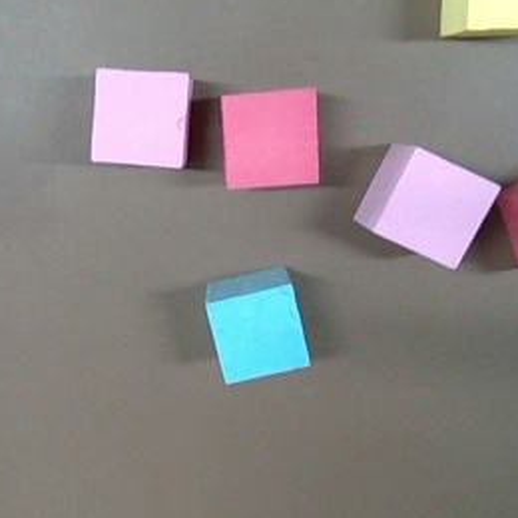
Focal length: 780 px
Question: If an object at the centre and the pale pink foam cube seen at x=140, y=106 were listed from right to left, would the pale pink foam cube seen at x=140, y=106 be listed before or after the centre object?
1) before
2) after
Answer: 2) after

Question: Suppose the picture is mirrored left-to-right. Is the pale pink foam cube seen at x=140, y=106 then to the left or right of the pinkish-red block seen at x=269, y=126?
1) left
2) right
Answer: 2) right

